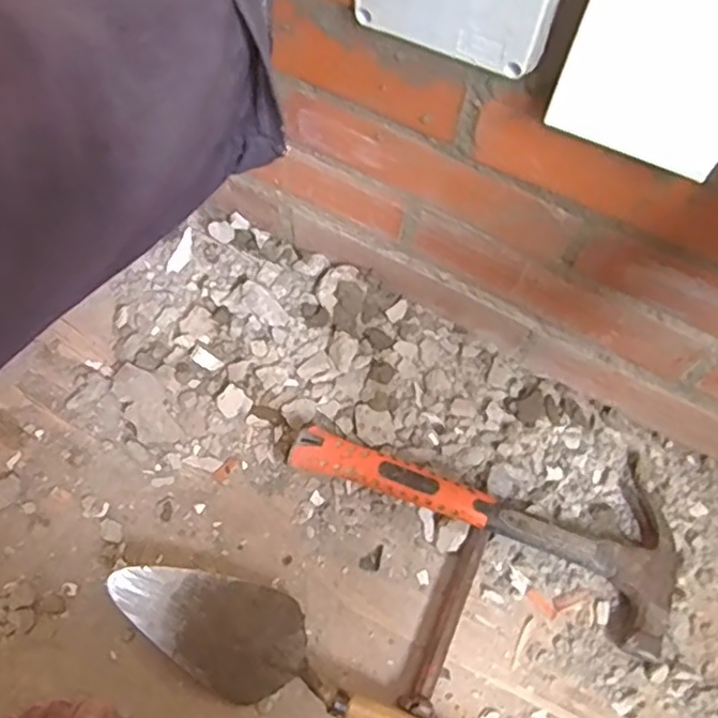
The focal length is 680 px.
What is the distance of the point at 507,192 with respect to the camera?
470 mm

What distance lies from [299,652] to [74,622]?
7.12 inches

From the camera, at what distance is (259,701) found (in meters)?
0.500

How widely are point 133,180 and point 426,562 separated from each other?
0.417 m

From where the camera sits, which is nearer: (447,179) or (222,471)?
(447,179)

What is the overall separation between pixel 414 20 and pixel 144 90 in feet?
0.700

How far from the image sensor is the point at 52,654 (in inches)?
19.71

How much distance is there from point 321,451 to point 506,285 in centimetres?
19.8

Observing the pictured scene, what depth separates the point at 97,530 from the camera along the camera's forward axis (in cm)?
54.6

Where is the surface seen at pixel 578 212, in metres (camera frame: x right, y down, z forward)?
(0.139, -0.092, 0.457)

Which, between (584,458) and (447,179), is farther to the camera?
(584,458)

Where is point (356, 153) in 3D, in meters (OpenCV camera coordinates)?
(-0.003, -0.151, 0.518)

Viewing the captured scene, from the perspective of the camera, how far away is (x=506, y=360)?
0.628 m

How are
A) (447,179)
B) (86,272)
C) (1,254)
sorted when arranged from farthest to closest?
(447,179), (86,272), (1,254)

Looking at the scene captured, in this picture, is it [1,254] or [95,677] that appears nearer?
[1,254]

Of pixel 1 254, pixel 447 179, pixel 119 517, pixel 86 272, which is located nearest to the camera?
pixel 1 254

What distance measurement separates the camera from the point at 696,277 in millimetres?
457

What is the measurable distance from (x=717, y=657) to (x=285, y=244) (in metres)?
0.501

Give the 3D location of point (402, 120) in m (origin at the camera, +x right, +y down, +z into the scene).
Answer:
(0.027, -0.155, 0.461)

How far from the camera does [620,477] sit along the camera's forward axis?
58.8 centimetres

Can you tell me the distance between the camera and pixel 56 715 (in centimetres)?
47.2

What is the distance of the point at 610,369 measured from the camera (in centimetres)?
57.6

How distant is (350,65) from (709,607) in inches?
19.19
